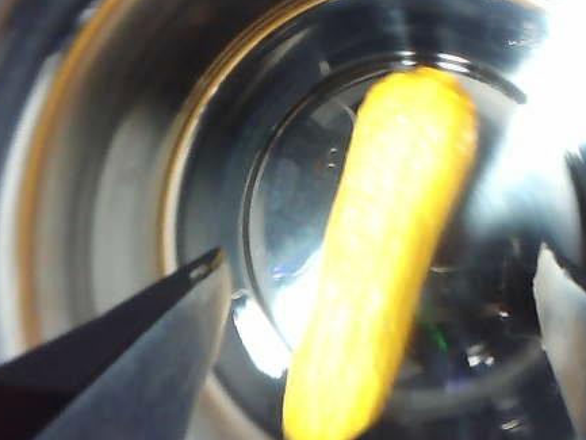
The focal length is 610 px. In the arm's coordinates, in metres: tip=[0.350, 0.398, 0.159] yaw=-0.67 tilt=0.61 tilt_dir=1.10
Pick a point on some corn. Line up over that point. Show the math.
Corn: at (413, 146)
Where the gripper would land: (403, 270)
Gap right in the picture: about 0.004 m
Gap up in the picture: about 0.037 m
Picture right, in the arm's axes = (cos(yaw), sin(yaw)) = (cos(-0.67), sin(-0.67)) = (0.784, -0.621)
Picture up, in the arm's axes = (-sin(yaw), cos(yaw)) = (0.621, 0.784)
Move = gap right * picture right + gap up * picture up = 0.004 * (0.784, -0.621) + 0.037 * (0.621, 0.784) = (0.026, 0.027) m
Goal = tip + move = (0.350, 0.398) + (0.026, 0.027) = (0.376, 0.425) m
Length of the move = sqrt(0.026^2 + 0.027^2) = 0.037 m
Lined up before the move (within 0.02 m)? 0.037 >= 0.02, so no
